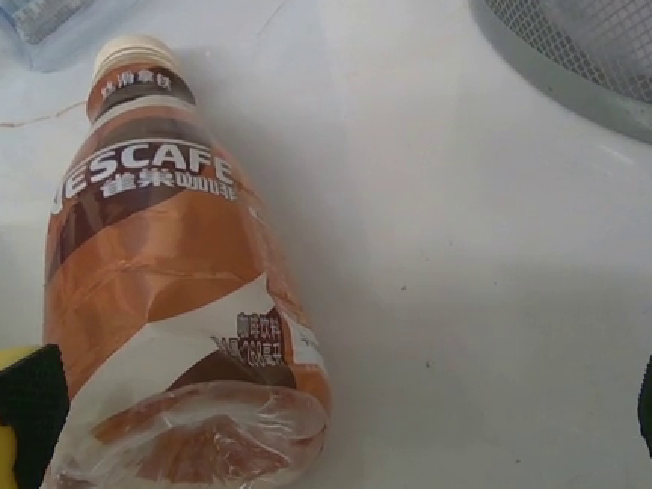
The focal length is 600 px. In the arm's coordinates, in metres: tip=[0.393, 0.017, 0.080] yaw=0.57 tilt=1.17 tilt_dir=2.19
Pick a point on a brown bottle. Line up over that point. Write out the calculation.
Brown bottle: at (165, 290)
Where the gripper would land: (386, 477)
Gap right in the image ~ -0.039 m
Gap up in the image ~ 0.021 m
Image right, in the arm's axes = (cos(yaw), sin(yaw)) = (cos(0.57), sin(0.57)) = (0.842, 0.540)
Image up, in the arm's axes = (-sin(yaw), cos(yaw)) = (-0.540, 0.842)
Move = gap right * image right + gap up * image up = -0.039 * (0.842, 0.540) + 0.021 * (-0.540, 0.842) = (-0.044, -0.003) m
Target = tip + move = (0.393, 0.017) + (-0.044, -0.003) = (0.349, 0.014) m
Length of the move = sqrt((-0.044)**2 + (-0.003)**2) = 0.044 m
Lined up before the move (within 0.02 m)? 0.044 >= 0.02, so no
